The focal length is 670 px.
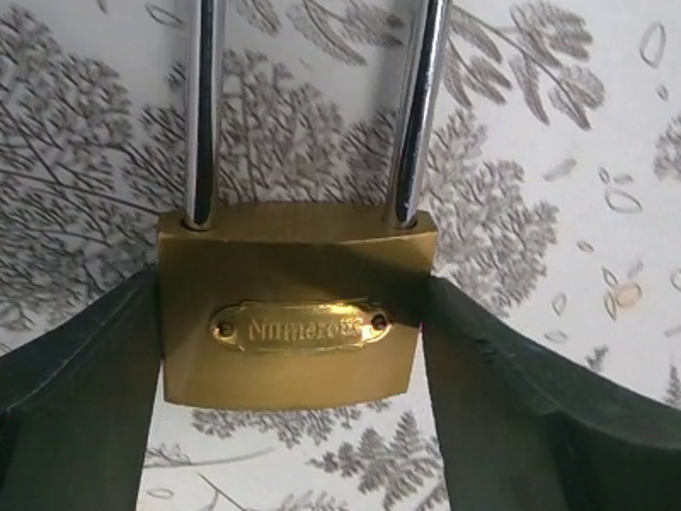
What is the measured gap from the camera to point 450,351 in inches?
4.59

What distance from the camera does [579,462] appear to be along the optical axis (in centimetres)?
6.6

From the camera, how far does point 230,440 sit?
0.611 ft

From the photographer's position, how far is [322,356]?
0.146 m

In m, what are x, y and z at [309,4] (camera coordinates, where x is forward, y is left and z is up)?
(0.118, 0.006, 0.046)

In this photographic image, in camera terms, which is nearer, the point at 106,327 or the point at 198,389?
the point at 106,327

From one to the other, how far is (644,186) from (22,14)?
13.8 cm

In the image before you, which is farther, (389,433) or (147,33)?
(389,433)

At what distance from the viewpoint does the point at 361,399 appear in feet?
0.508

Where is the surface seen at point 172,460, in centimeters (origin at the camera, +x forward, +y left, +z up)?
(18.7, 4.7, -5.7)

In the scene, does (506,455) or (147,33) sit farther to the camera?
(147,33)

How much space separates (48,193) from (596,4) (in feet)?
0.377

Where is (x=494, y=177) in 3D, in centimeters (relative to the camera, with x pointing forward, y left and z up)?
(15.0, -3.4, 1.7)

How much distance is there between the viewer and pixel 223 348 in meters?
0.141

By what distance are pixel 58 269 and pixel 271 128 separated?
5.6 cm

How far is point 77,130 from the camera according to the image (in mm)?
124

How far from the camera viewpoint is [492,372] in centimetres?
9.3

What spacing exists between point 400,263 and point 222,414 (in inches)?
2.83

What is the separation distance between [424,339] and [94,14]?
89 millimetres

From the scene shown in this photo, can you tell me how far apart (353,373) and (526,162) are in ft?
0.198

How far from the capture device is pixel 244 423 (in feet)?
0.601

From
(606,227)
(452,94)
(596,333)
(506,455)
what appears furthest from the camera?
(596,333)

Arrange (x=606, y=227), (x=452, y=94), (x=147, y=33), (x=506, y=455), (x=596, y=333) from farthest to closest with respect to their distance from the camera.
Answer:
1. (x=596, y=333)
2. (x=606, y=227)
3. (x=452, y=94)
4. (x=147, y=33)
5. (x=506, y=455)
